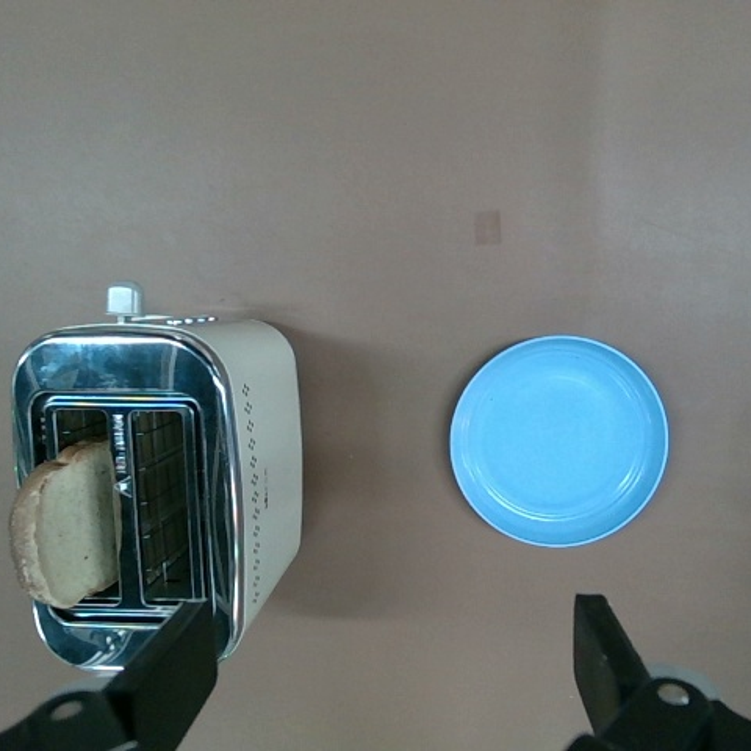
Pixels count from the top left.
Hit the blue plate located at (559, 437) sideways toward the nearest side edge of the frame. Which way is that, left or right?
right
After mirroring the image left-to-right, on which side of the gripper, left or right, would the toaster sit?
right
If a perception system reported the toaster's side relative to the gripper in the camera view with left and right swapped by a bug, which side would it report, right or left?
right
